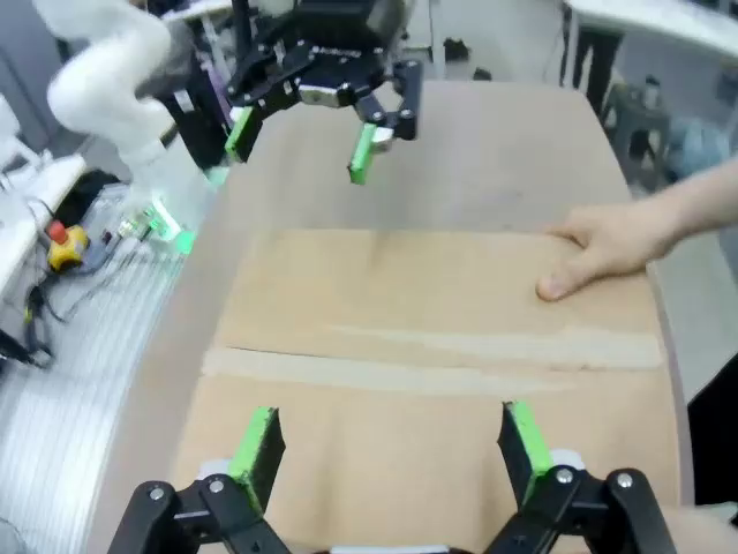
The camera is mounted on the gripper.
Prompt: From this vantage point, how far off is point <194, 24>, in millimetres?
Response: Around 1695 mm.

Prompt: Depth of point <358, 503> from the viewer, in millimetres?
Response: Point <358, 503> sits about 231 mm away.

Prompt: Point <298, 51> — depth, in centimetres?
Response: Roughly 29.1 cm from the viewpoint.

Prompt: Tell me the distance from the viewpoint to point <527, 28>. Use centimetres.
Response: Depth: 235.4 cm.

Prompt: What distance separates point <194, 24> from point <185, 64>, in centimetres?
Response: Best guess: 23.5 cm.

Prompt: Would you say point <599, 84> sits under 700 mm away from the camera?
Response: no

